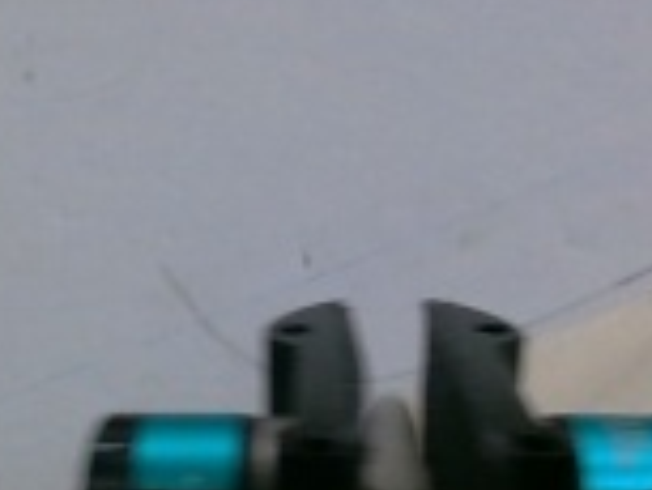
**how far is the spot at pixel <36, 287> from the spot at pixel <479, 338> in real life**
8.1 centimeters

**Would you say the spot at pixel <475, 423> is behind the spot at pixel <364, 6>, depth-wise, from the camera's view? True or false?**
false

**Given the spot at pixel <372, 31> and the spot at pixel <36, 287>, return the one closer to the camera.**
the spot at pixel <36, 287>

